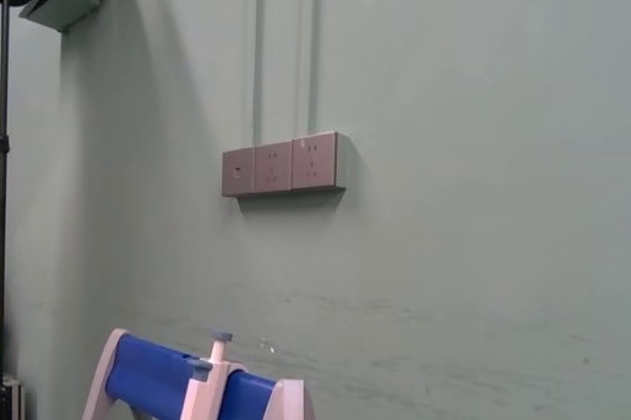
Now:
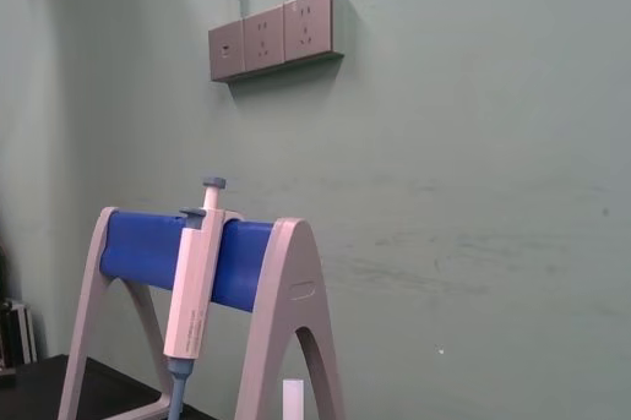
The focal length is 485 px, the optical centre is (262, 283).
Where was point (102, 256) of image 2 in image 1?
[109, 376]
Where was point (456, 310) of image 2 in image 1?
out of view
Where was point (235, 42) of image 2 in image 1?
[247, 165]
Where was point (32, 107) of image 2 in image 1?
[50, 194]
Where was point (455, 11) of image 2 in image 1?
[446, 164]
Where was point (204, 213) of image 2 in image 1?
[210, 367]
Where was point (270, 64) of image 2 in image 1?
[277, 189]
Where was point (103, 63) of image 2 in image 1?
[122, 164]
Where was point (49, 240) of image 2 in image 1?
[52, 320]
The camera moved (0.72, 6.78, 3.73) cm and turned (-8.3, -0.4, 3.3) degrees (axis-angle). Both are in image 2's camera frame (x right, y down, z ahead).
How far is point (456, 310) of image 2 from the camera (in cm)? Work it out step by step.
Match in image 1: out of view, so can't triangulate
Estimated depth: about 66.7 cm
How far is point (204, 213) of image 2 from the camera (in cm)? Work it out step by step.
Match in image 1: (210, 367)
Lens distortion: small
With the camera's turn undone = (210, 367) rotated by (8.3, 0.4, -3.3) degrees = (217, 299)
Disparity in y = 299 - 213 = 86 px
Pixels from centre = 299 - 283 = 16 px
Depth = (focal length * move down - pixels from centre * move ahead) / disparity = (485 * 6.78 - 16 * 3.73) / 86 = (3288.3 - 59.68) / 86 = 3228.62 / 86 = 37.5 cm
